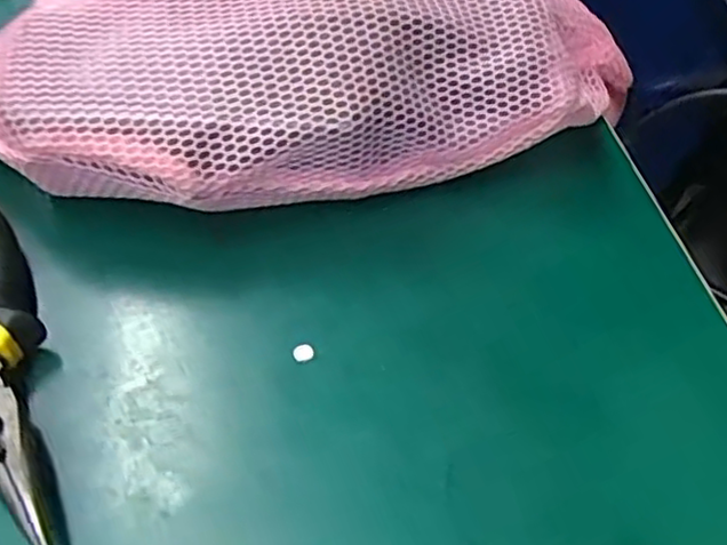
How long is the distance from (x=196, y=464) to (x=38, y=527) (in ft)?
0.152

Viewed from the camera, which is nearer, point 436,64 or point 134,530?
point 134,530

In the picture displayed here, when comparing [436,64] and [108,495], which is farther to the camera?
[436,64]

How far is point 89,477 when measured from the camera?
259 millimetres

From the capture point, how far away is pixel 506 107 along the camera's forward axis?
0.307 m

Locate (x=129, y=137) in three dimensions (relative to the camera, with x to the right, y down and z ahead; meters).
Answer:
(-0.079, -0.047, 0.286)

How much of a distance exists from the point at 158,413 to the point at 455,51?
0.170 meters

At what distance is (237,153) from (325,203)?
51 mm

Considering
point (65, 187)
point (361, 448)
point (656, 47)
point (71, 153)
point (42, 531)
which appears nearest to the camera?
point (42, 531)

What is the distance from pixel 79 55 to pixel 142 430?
0.138 meters

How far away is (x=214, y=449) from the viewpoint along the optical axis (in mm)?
264

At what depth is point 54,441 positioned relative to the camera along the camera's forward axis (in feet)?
0.873

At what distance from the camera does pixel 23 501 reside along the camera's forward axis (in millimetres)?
239

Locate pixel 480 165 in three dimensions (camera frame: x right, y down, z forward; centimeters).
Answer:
(4.9, -4.5, 32.2)

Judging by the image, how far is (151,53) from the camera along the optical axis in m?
0.298

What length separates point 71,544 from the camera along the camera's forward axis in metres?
0.245

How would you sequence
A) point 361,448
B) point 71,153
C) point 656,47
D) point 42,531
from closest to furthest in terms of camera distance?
point 42,531, point 361,448, point 71,153, point 656,47

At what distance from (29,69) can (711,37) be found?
0.985 meters

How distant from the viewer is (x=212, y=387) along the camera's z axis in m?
0.279

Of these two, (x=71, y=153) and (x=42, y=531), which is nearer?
(x=42, y=531)

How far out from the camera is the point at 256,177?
0.977 ft

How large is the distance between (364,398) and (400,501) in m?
0.038

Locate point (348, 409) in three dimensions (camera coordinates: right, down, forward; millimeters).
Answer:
(-4, 46, 270)
